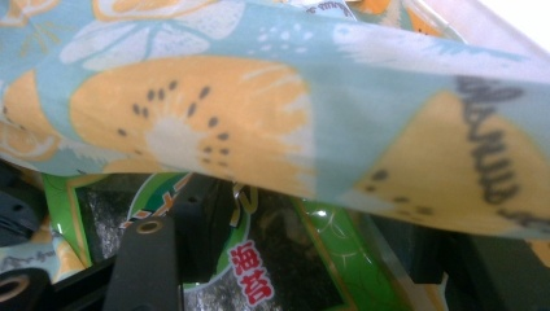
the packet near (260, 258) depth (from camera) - 103 millimeters
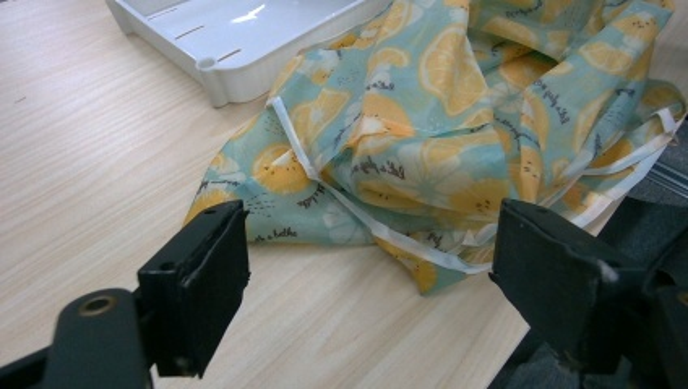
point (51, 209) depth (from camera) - 227 millimeters
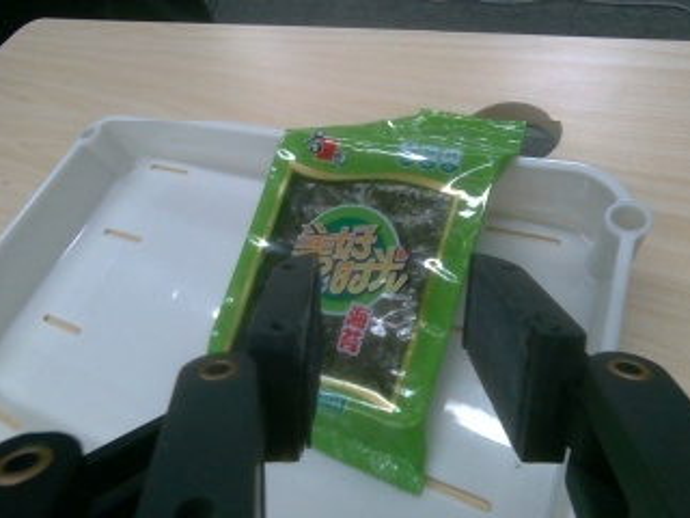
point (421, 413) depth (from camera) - 176 millimeters
